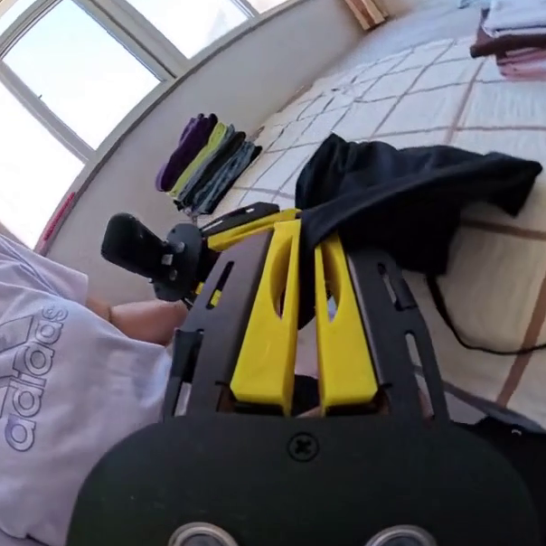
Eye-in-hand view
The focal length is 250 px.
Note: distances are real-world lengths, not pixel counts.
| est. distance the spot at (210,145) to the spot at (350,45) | 1.529 meters |
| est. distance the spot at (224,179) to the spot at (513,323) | 0.984 meters |
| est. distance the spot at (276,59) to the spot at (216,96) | 0.474 meters |
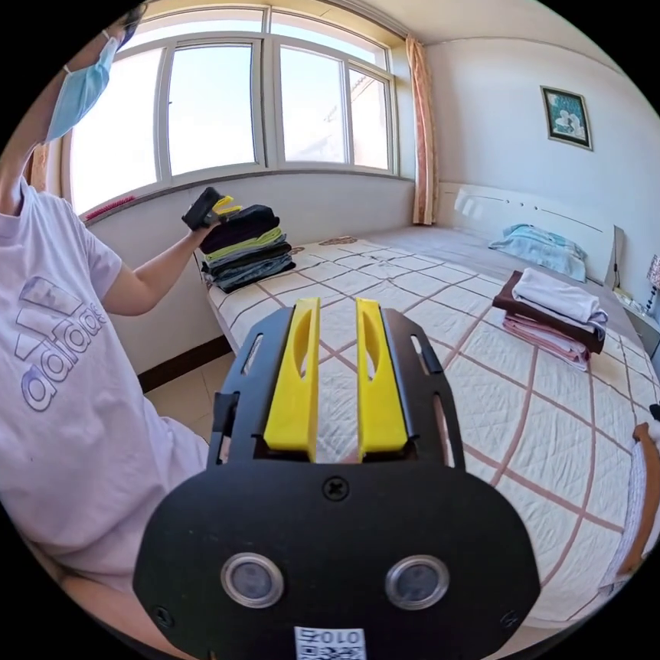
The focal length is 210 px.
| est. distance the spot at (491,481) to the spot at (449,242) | 1.645 meters |
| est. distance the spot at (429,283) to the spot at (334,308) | 0.404 meters |
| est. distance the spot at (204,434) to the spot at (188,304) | 0.803 meters |
